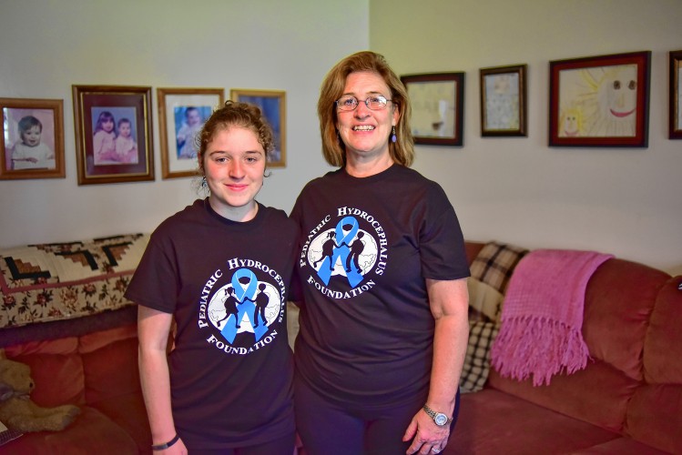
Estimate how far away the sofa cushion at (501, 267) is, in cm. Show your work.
Endpoints: (525, 248), (499, 292)
Physical span ≈ 21.7 cm
Apparent span = √((525 - 499)² + (292 - 248)²) = 51 px
Focal length ≈ 660 px
Depth = focal length · physical span / apparent span = 660 · 21.7 / 51 = 280.8 cm
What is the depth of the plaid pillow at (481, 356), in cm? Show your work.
Endpoints: (484, 321), (472, 392)
Physical span ≈ 29.2 cm
Apparent span = √((484 - 472)² + (392 - 321)²) = 72 px
Depth = focal length · physical span / apparent span = 660 · 29.2 / 72 = 267.7 cm
